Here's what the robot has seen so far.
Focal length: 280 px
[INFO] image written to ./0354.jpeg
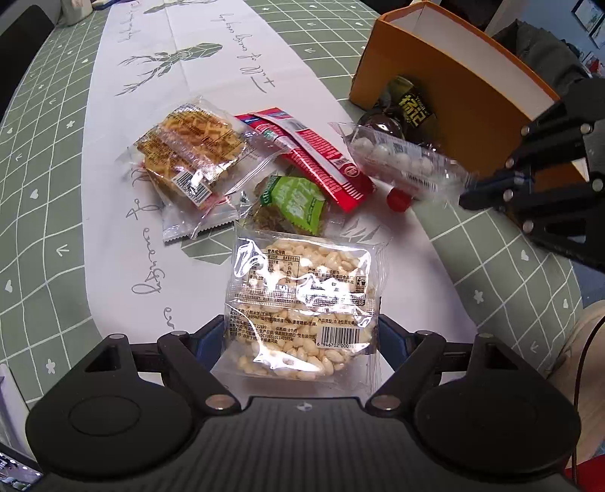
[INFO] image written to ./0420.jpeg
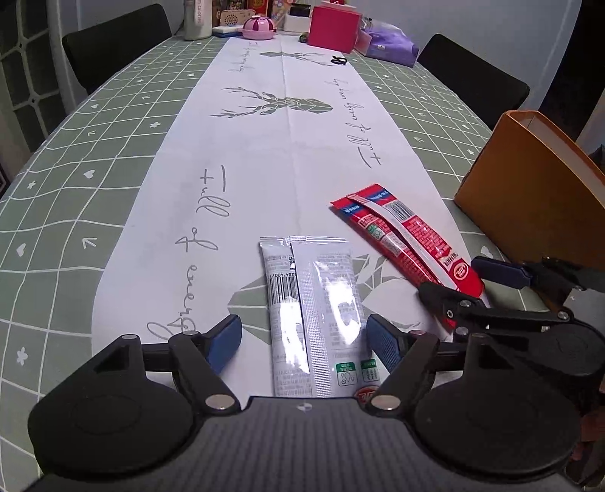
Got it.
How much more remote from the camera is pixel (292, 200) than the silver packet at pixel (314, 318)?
65 mm
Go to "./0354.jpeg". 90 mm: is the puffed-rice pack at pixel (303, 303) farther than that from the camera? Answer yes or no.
Yes
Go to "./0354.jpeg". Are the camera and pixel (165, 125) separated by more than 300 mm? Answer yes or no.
No
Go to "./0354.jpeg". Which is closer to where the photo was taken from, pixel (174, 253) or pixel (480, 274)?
Pixel (174, 253)
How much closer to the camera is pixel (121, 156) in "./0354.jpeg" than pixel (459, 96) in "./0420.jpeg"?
398 mm
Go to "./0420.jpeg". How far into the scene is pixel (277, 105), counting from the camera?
336 mm
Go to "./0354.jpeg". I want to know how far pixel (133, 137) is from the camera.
239 mm
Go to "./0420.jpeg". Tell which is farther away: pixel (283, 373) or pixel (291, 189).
Pixel (291, 189)
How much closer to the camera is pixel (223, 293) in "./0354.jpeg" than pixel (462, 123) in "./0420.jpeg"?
218 mm
